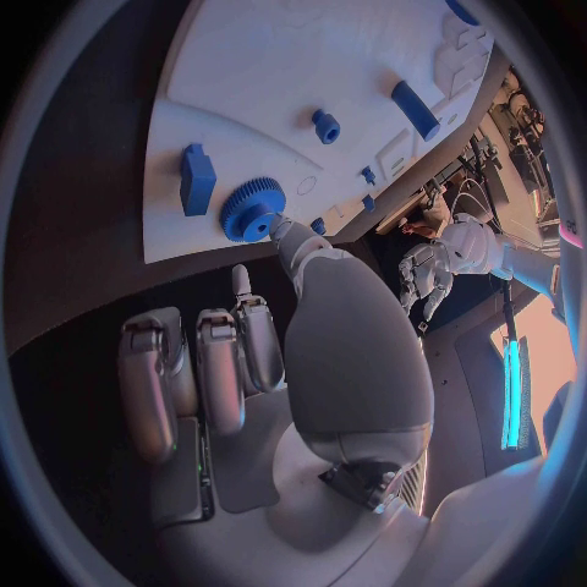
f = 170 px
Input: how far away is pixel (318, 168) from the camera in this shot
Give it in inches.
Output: Maybe 5.7 inches.
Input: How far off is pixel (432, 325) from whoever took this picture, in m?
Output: Estimated at 2.358 metres.
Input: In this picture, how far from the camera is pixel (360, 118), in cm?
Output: Roughly 9.4 centimetres from the viewpoint.
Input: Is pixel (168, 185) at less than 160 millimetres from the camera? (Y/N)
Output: Y
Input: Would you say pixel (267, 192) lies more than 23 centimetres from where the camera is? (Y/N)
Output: N
